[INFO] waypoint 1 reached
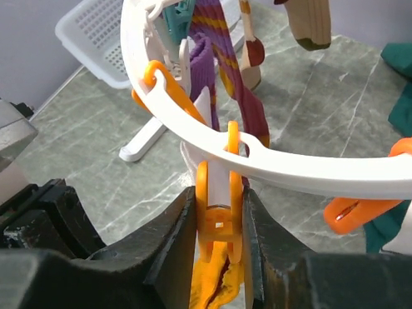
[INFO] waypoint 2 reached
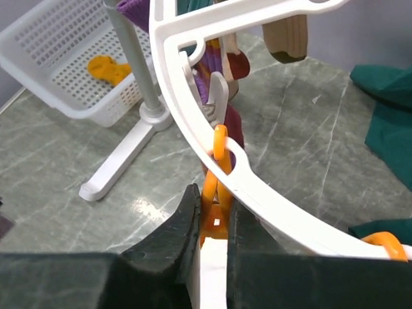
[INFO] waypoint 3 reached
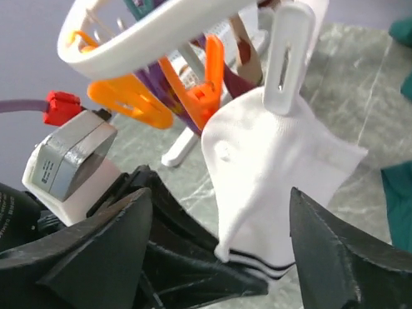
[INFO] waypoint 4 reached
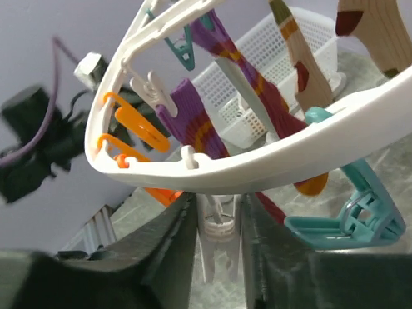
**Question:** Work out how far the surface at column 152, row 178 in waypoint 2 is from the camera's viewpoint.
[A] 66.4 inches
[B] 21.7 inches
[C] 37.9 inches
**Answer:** B

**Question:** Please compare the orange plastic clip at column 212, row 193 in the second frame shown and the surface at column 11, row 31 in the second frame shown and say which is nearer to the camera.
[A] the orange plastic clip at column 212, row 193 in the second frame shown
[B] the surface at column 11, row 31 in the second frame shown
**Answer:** A

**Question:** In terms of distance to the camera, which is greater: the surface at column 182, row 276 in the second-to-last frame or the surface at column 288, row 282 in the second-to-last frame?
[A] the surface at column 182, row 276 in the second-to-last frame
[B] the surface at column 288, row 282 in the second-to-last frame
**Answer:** B

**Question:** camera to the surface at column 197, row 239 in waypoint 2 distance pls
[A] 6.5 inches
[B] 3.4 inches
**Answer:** B

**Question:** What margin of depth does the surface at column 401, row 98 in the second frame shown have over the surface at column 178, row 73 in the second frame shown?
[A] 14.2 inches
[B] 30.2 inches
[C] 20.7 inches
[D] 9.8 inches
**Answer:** A

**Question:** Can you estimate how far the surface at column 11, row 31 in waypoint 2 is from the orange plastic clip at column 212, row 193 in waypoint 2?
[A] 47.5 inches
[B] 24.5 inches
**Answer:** B

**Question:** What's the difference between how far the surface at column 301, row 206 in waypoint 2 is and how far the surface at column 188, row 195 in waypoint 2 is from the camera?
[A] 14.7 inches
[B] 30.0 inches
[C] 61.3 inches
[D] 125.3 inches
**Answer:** A

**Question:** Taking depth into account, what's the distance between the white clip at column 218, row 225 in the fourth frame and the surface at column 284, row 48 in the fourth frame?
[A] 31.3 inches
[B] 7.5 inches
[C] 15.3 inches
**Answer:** A

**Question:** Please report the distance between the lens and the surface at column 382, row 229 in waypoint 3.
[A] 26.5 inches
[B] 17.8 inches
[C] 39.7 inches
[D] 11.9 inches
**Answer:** B

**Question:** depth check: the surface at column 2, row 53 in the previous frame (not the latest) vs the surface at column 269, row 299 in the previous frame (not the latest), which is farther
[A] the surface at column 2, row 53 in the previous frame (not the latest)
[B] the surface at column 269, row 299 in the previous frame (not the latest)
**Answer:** A

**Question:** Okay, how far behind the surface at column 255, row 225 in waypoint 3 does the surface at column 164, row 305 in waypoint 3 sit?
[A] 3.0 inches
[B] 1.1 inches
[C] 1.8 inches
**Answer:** C

